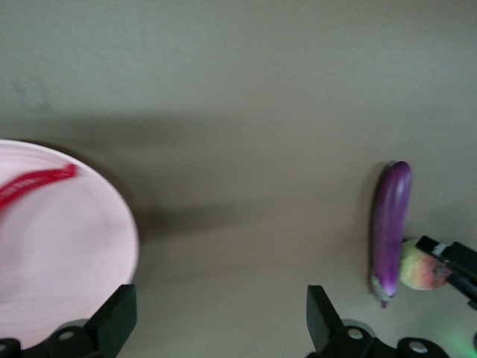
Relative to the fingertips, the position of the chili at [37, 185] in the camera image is higher.
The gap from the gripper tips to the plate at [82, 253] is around 19.0 cm.
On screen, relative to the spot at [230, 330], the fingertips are higher.
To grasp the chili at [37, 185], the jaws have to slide left.
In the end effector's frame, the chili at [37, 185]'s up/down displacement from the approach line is 5.2 cm up.
